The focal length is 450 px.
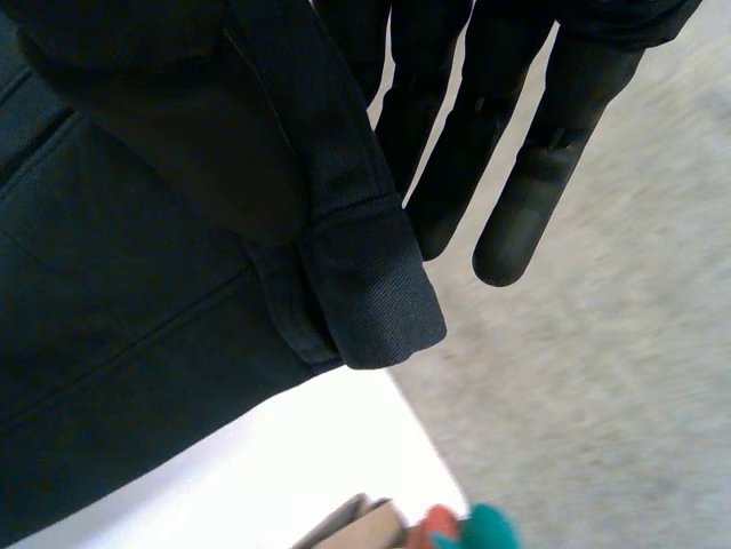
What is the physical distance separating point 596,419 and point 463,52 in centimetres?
55.5

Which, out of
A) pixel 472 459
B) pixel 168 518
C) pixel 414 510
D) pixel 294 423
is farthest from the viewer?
pixel 472 459

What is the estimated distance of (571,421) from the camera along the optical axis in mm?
648

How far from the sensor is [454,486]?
0.719 meters

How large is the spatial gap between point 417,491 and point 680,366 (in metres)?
0.388

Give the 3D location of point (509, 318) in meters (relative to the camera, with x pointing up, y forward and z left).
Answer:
(-0.070, 0.660, -0.218)

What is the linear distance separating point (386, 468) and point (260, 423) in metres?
0.218

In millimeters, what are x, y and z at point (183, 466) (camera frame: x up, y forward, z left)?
(-161, 368, 147)

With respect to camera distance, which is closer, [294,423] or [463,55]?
[294,423]

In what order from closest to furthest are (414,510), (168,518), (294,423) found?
(168,518)
(294,423)
(414,510)

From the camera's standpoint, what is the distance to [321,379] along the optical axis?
58.4 cm

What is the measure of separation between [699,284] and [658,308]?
0.055 m

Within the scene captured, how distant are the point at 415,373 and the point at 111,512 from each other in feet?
1.622

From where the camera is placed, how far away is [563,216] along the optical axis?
0.613m

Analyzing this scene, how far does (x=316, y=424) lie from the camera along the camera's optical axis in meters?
0.529

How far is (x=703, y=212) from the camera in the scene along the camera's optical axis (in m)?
0.553

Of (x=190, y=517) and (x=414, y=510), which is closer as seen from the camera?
(x=190, y=517)

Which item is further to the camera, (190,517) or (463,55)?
(463,55)

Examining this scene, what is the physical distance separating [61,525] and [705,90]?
2.479 feet

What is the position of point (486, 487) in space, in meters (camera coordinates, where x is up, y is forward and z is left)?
(-0.346, 0.712, -0.198)

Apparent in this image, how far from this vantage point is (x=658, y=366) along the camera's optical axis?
0.596m

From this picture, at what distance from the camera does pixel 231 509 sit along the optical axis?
1.251 ft

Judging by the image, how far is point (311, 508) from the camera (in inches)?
17.76
